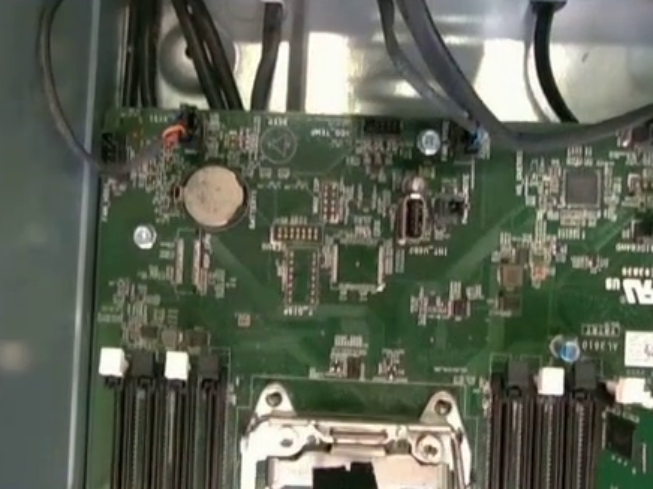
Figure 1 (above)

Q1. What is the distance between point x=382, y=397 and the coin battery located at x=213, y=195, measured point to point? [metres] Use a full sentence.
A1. The distance from point x=382, y=397 to the coin battery located at x=213, y=195 is 0.087 metres.

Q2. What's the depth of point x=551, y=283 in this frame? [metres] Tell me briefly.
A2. Point x=551, y=283 appears at a camera distance of 0.199 metres.

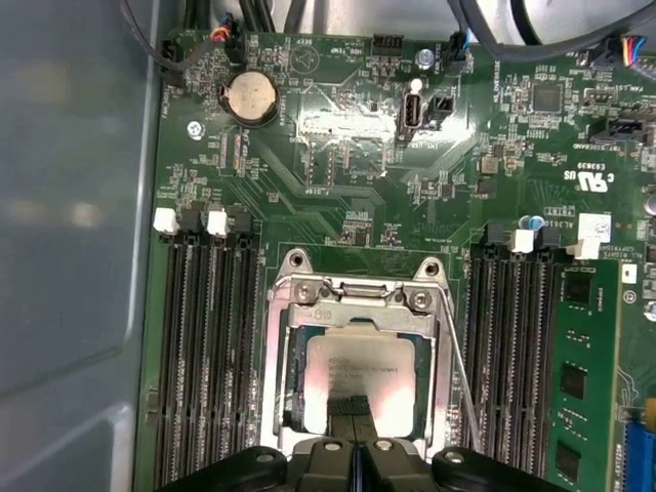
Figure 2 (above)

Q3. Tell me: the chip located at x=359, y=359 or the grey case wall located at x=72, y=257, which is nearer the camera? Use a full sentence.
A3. In the depth comparison of the chip located at x=359, y=359 and the grey case wall located at x=72, y=257, the closer one is the grey case wall.

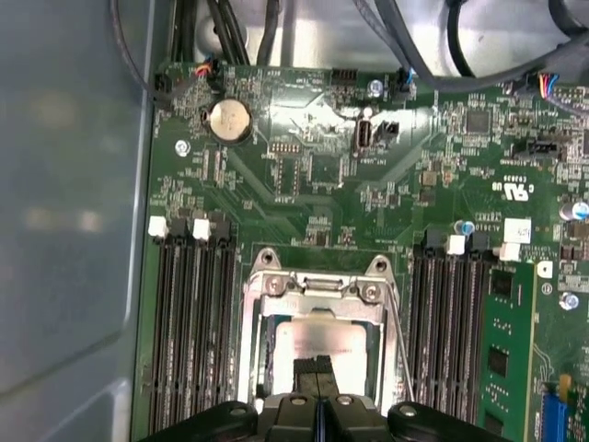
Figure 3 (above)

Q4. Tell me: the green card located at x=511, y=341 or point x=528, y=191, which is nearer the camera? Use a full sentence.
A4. Between the green card located at x=511, y=341 and point x=528, y=191, the lens is nearest to the green card located at x=511, y=341.

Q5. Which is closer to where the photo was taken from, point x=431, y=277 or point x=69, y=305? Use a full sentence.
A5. In the depth comparison of point x=431, y=277 and point x=69, y=305, the closer one is point x=69, y=305.

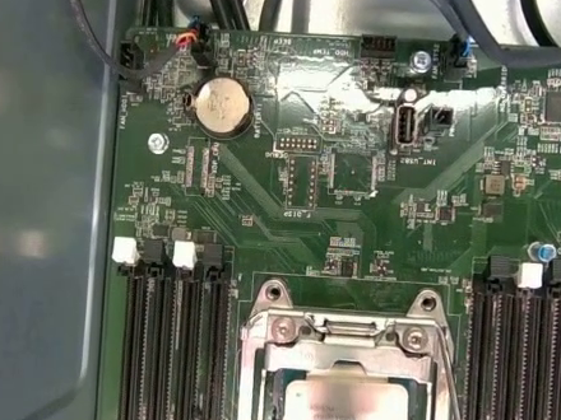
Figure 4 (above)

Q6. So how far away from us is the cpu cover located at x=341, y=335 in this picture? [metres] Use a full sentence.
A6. Looking through the camera, the cpu cover located at x=341, y=335 is about 0.174 metres away.

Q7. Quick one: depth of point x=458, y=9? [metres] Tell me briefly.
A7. In camera coordinates, point x=458, y=9 has a depth of 0.148 metres.

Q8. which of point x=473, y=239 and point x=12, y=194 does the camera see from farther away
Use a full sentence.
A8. Of point x=473, y=239 and point x=12, y=194, the one farther from the camera is point x=473, y=239.

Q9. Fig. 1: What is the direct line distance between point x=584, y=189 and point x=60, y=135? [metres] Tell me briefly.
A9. Point x=584, y=189 and point x=60, y=135 are 0.168 metres apart.

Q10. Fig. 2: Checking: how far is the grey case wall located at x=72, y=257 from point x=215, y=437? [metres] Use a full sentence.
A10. The 3D distance between the grey case wall located at x=72, y=257 and point x=215, y=437 comes to 0.092 metres.

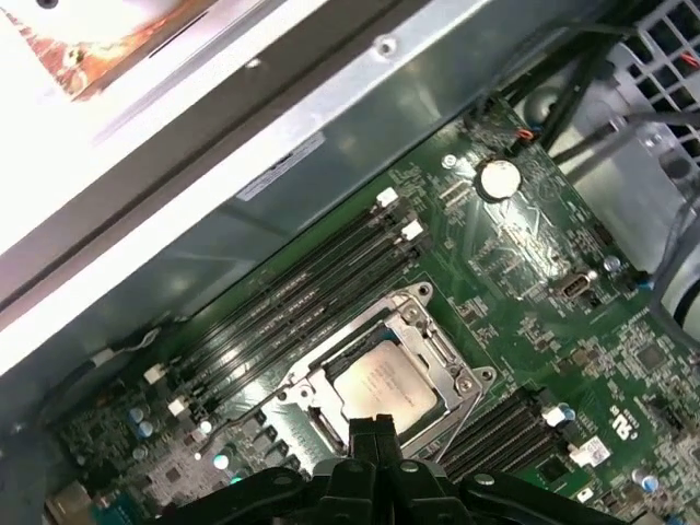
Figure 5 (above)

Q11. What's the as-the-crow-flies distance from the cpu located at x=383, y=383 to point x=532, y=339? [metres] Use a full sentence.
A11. The real-world distance between the cpu located at x=383, y=383 and point x=532, y=339 is approximately 0.082 metres.

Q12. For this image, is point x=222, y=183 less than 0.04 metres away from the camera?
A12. No

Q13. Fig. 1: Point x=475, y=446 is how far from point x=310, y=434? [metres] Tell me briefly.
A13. Point x=310, y=434 and point x=475, y=446 are 0.055 metres apart.

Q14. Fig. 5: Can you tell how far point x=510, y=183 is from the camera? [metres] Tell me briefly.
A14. The camera is separated from point x=510, y=183 by 0.223 metres.

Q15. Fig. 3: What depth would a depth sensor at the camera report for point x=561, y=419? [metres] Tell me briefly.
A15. The camera sees point x=561, y=419 at a depth of 0.166 metres.

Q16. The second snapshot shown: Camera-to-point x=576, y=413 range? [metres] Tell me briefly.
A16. In camera coordinates, point x=576, y=413 has a depth of 0.146 metres.

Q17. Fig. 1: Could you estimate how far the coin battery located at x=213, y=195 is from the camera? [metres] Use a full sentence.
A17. The depth of the coin battery located at x=213, y=195 is 0.194 metres.

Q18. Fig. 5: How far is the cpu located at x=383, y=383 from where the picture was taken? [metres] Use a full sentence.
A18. The cpu located at x=383, y=383 has a depth from the camera of 0.221 metres.

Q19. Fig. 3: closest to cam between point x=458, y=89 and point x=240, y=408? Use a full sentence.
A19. Between point x=458, y=89 and point x=240, y=408, the one that comes first in depth is point x=240, y=408.

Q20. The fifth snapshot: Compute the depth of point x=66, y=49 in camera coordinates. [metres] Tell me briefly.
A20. Looking through the camera, point x=66, y=49 is about 0.252 metres away.

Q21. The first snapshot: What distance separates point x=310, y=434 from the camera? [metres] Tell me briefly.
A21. From the lens, point x=310, y=434 is about 0.192 metres away.

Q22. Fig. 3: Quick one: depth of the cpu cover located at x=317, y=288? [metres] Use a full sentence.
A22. The z-distance from the camera to the cpu cover located at x=317, y=288 is 0.174 metres.

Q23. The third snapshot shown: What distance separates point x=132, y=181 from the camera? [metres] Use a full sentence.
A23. Seen from the camera, point x=132, y=181 lies at a depth of 0.173 metres.

